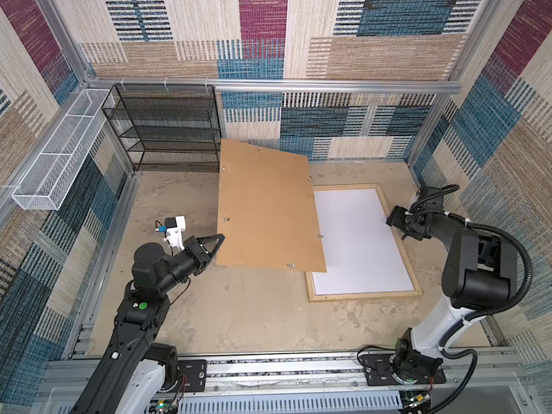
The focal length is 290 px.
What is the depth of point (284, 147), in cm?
122.4
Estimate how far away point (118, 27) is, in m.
0.835
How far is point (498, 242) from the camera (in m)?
0.533
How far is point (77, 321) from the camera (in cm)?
88.7
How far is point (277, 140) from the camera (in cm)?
119.4
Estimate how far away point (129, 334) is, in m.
0.524
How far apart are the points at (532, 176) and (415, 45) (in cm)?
49.3
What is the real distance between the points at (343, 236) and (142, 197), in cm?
76.3
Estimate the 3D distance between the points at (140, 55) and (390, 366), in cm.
112.9
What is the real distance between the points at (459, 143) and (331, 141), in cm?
44.0
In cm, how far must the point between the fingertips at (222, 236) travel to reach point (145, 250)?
20.5
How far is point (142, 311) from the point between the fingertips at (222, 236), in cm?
25.0
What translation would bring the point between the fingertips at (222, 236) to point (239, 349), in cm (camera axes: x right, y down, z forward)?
4.1, 31.7, 5.6
